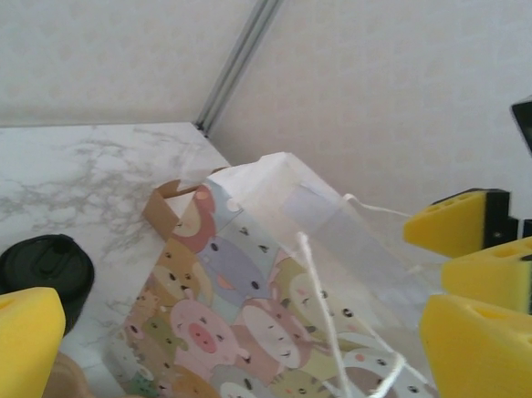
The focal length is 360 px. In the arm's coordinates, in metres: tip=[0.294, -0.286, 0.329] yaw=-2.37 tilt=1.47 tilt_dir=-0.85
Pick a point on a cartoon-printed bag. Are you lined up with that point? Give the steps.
Cartoon-printed bag: pixel (231, 334)
Going straight down, the gripper lands: below the picture
Offset right in the picture ≈ 0.060 m
Offset up in the picture ≈ 0.088 m
Picture right, in the arm's axes = (cos(yaw), sin(yaw)) = (cos(-2.37), sin(-2.37)) = (-0.717, -0.697)
Picture up, in the arm's axes = (-sin(yaw), cos(yaw)) = (0.697, -0.717)
Move = offset right × picture right + offset up × picture up = 0.060 × (-0.717, -0.697) + 0.088 × (0.697, -0.717) = (0.018, -0.105) m
New position = tip + move = (0.294, -0.286) + (0.018, -0.105) = (0.312, -0.391) m
Distance to move = √(0.018² + (-0.105)²) = 0.107 m
Lined up (within 0.02 m)? 0.107 ≥ 0.02, so no
